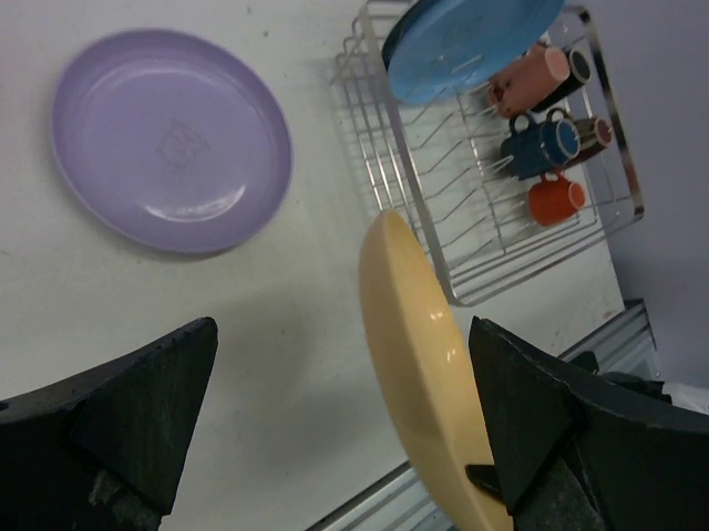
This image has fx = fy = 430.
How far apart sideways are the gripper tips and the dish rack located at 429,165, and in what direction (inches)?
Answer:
3.8 inches right
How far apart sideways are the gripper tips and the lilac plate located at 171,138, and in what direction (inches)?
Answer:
6.4 inches left
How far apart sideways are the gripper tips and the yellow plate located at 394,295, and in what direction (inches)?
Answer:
1.0 inches right
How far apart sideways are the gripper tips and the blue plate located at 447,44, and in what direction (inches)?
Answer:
4.1 inches right
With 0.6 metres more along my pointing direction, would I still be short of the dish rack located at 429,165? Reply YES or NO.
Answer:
NO
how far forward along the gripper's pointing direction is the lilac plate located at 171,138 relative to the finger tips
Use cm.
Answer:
26.6 centimetres
